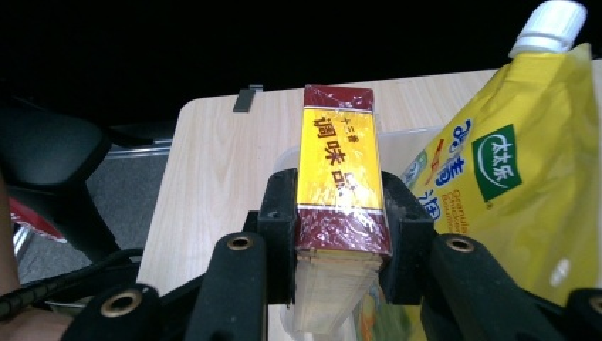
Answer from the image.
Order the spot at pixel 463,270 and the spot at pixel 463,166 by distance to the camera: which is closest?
the spot at pixel 463,270
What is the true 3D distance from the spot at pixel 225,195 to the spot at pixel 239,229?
45 mm
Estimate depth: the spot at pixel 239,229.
300 mm
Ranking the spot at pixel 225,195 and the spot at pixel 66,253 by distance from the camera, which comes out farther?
the spot at pixel 66,253
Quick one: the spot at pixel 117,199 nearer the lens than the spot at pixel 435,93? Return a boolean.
false
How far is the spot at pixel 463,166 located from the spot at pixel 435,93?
282 mm
